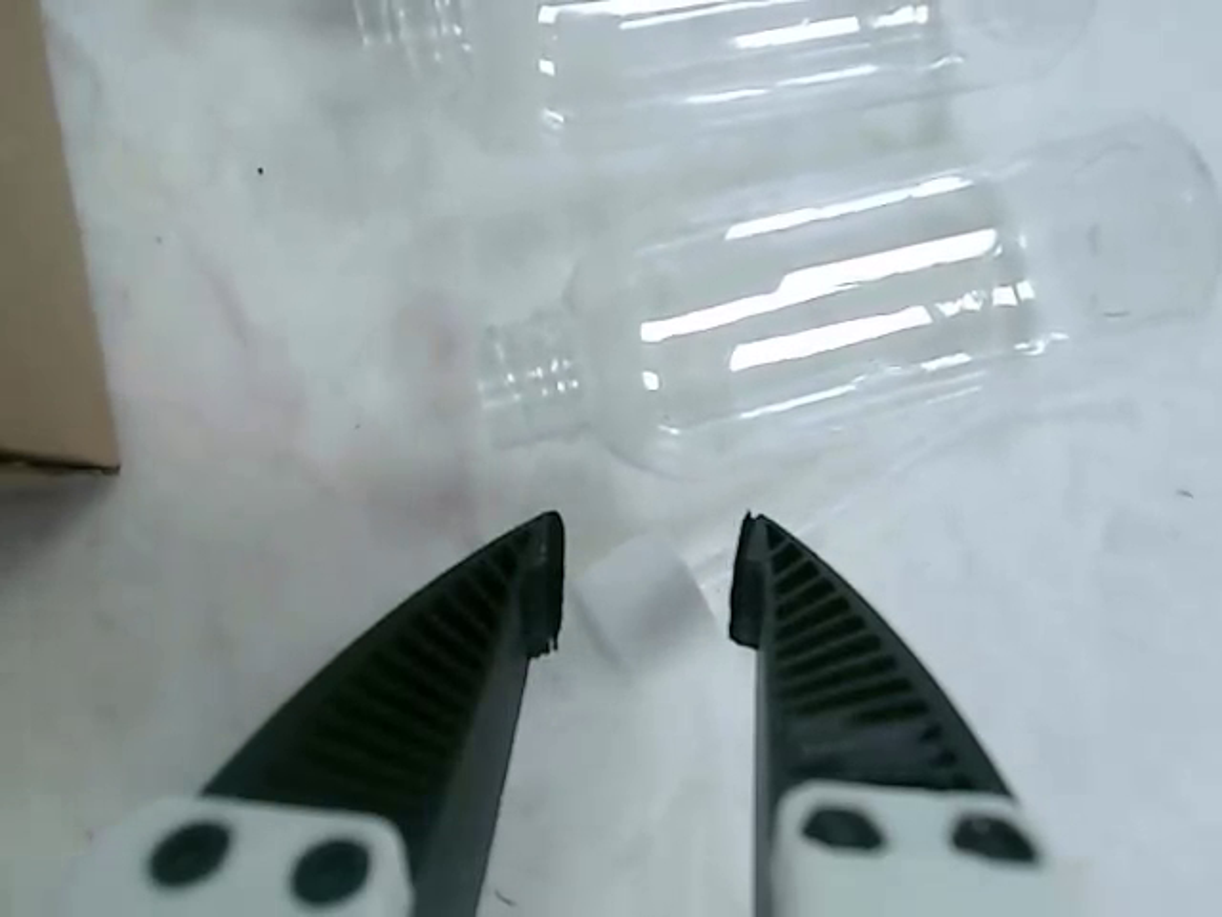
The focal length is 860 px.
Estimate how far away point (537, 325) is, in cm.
15.7
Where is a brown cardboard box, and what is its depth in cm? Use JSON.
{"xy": [58, 428], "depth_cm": 11.6}
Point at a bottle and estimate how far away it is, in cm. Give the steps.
Location: (812, 306)
Edges: (815, 177), (881, 414)
Apparent size = sqrt((881 - 815)^2 + (414 - 177)^2) = 246 px
Real size ≈ 4.9 cm
Depth = focal length * real size / apparent size = 860 * 4.9 / 246 = 17.1 cm
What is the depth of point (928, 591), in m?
0.167
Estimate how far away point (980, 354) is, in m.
0.176
